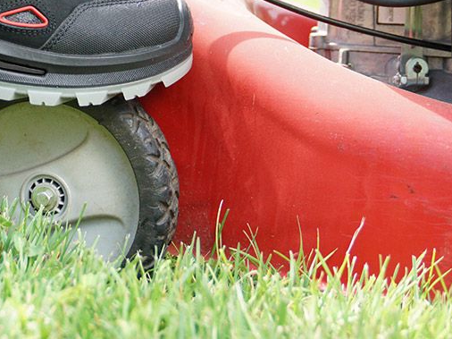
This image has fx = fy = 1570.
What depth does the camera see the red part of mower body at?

Somewhere near 1065 millimeters.

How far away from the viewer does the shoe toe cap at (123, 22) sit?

Its depth is about 1095 millimeters.

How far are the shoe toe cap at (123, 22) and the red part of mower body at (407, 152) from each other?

Approximately 215 millimeters.

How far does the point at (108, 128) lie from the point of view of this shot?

About 1105 millimeters from the camera.

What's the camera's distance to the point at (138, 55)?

Depth: 1085 millimeters.

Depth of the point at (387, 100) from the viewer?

Looks like 1089 millimeters.

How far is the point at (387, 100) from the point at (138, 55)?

I get 176 millimeters.

